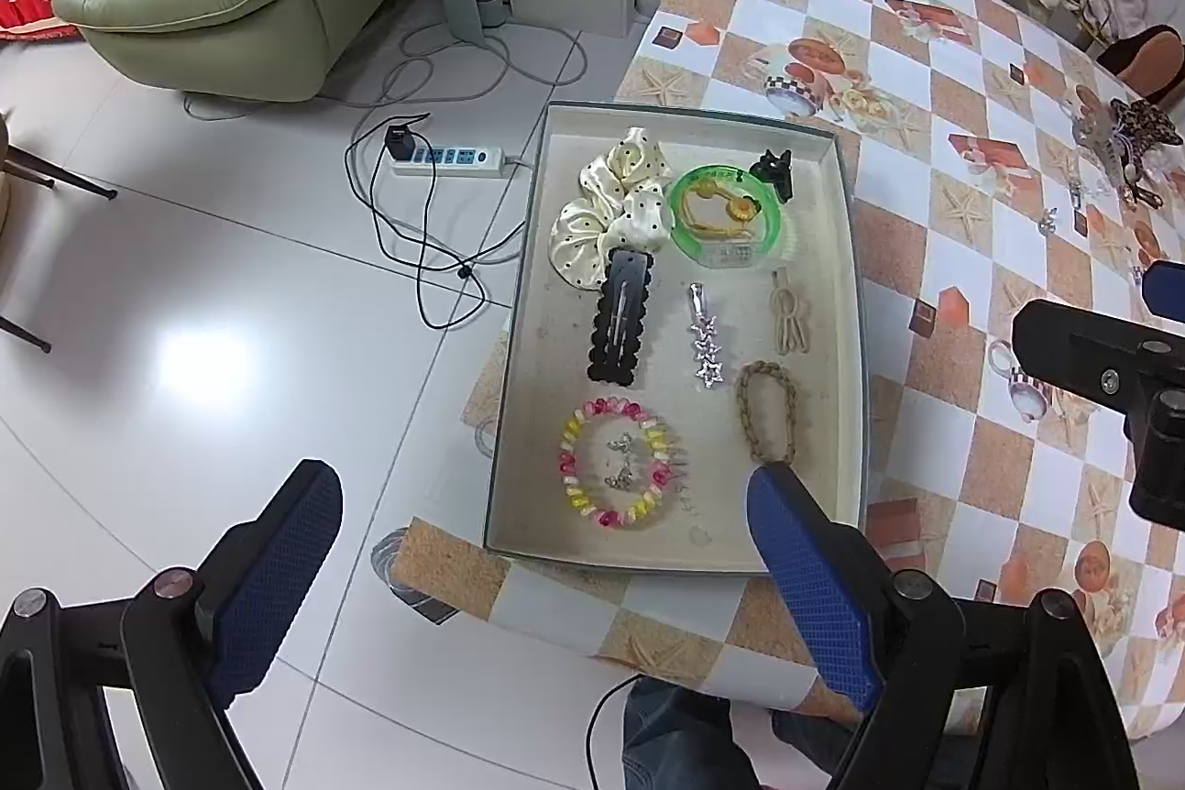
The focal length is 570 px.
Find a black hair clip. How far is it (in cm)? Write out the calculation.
Position in the image: (620, 328)
Edge pixels: (608, 383), (631, 247)
Size in pixels = √((631 − 608)² + (383 − 247)²) = 138 px
Real size ≈ 8.2 cm
Depth = focal length × real size / size in pixels = 570 × 8.2 / 138 = 33.9 cm
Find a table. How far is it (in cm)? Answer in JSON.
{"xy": [996, 126], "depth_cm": 37.9}
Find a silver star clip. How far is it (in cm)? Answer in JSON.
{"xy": [703, 337], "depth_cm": 32.8}
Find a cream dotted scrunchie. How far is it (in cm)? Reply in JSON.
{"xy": [616, 213], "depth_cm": 34.6}
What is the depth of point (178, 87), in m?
1.06
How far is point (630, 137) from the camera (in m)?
0.32
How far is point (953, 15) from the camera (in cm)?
42.4
